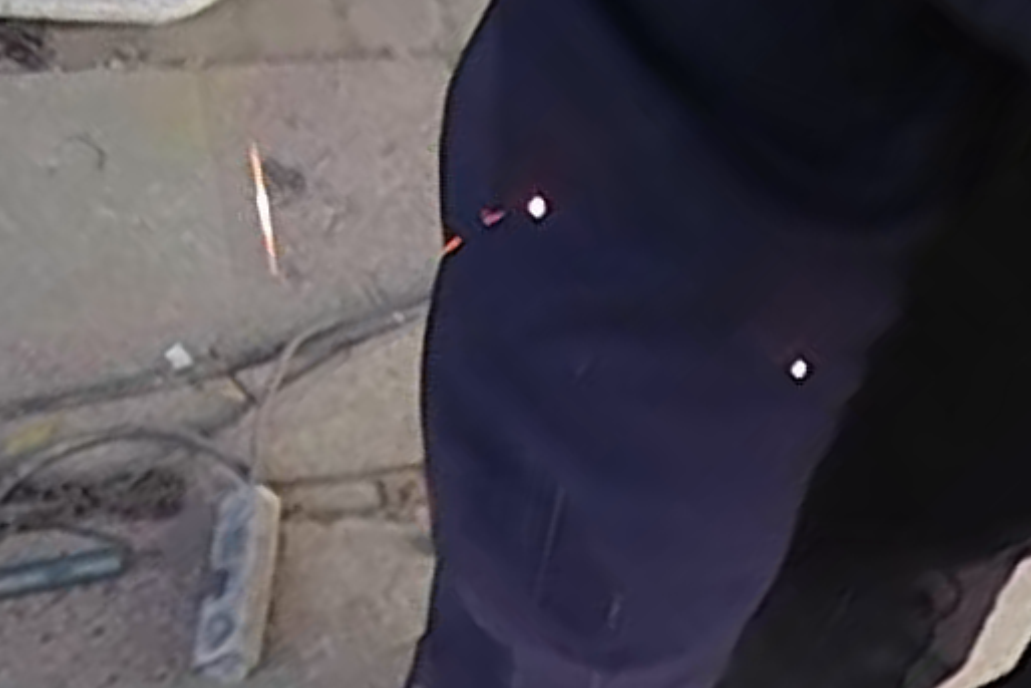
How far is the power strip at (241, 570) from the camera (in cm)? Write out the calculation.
Edges: (258, 483), (220, 682)
Actual size ~ 17.2 cm
Size in pixels = sqrt((258 - 220)**2 + (682 - 483)**2) = 203 px
Focal length ~ 1520 px
Depth = focal length * actual size / size in pixels = 1520 * 17.2 / 203 = 128.8 cm
